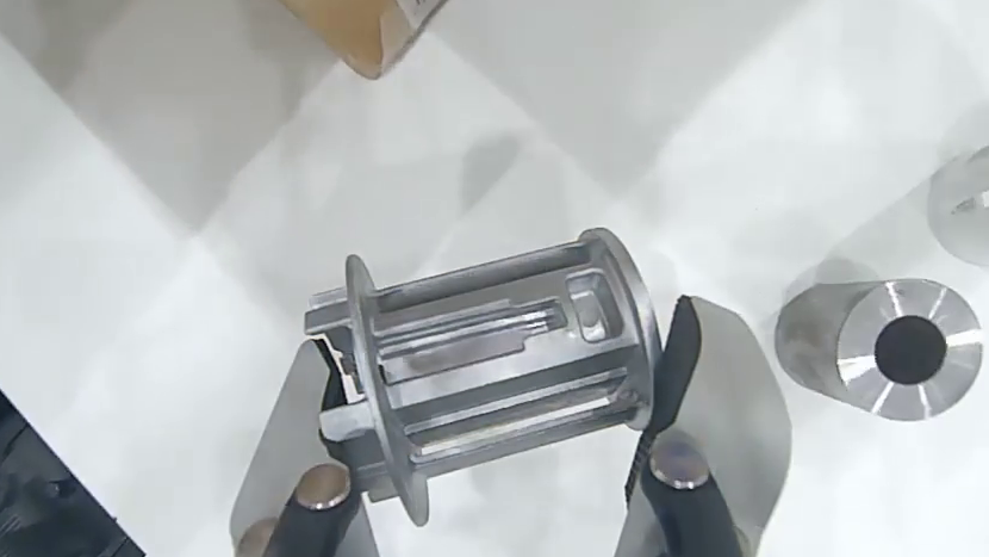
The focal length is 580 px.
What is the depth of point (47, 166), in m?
0.235
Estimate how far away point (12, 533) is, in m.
0.538
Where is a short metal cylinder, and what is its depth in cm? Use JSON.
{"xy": [888, 347], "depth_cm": 15.0}
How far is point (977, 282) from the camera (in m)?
0.194
